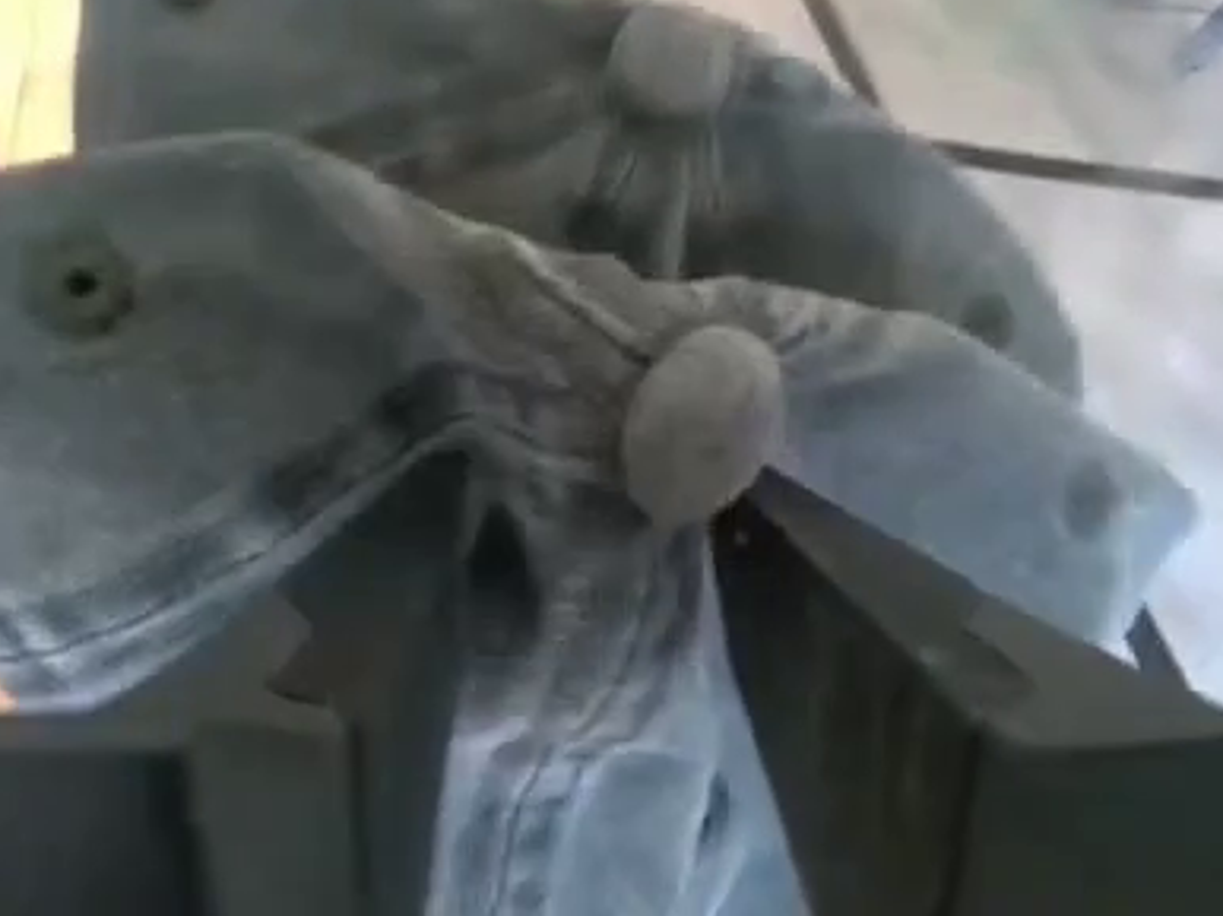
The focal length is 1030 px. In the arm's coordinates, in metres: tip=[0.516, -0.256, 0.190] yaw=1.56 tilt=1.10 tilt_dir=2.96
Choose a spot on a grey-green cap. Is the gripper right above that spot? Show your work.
Grey-green cap: at (413, 321)
Spot straight below the gripper: (570, 522)
Error right in the image ≈ -0.022 m
Error up in the image ≈ 0.008 m
Image right, in the arm's axes = (cos(yaw), sin(yaw)) = (cos(1.56), sin(1.56)) = (0.011, 1.000)
Image up, in the arm's axes = (-sin(yaw), cos(yaw)) = (-1.000, 0.011)
Move = error right * image right + error up * image up = -0.022 * (0.011, 1.000) + 0.008 * (-1.000, 0.011) = (-0.008, -0.022) m
Target = tip + move = (0.516, -0.256) + (-0.008, -0.022) = (0.508, -0.278) m
Length of the move = sqrt((-0.008)^2 + (-0.022)^2) = 0.023 m
Lined up (within 0.02 m)? 0.023 >= 0.02, so no
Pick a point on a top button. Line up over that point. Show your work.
Top button: at (698, 423)
Spot straight below the gripper: (570, 522)
Error right in the image ≈ 0.002 m
Error up in the image ≈ -0.003 m
Image right, in the arm's axes = (cos(yaw), sin(yaw)) = (cos(1.56), sin(1.56)) = (0.011, 1.000)
Image up, in the arm's axes = (-sin(yaw), cos(yaw)) = (-1.000, 0.011)
Move = error right * image right + error up * image up = 0.002 * (0.011, 1.000) + (-0.003) * (-1.000, 0.011) = (0.003, 0.002) m
Target = tip + move = (0.516, -0.256) + (0.003, 0.002) = (0.519, -0.254) m
Length of the move = sqrt(0.003^2 + 0.002^2) = 0.004 m
Lined up already (within 0.02 m)? 0.004 < 0.02, so yes
